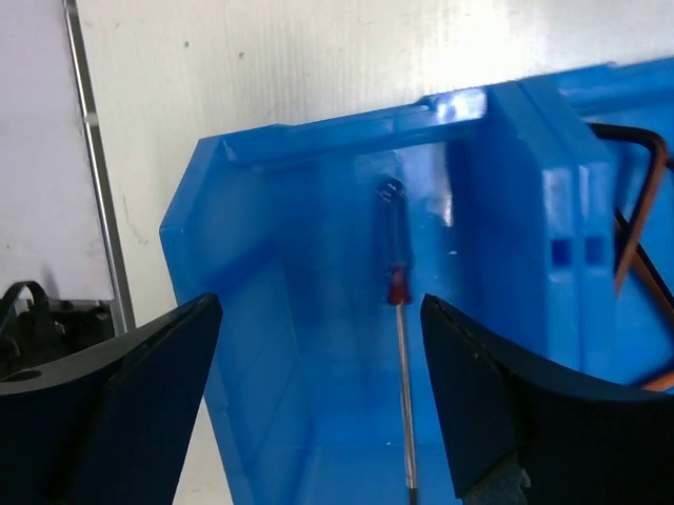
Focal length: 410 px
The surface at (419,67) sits 235 millimeters from the camera.
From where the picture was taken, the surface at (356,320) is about 276 millimeters away.
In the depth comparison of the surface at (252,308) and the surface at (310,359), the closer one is the surface at (252,308).
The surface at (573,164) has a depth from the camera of 136 millimeters.
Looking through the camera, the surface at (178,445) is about 112 millimeters away.
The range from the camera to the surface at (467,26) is 227 millimeters.
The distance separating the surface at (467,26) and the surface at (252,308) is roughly 194 millimeters.
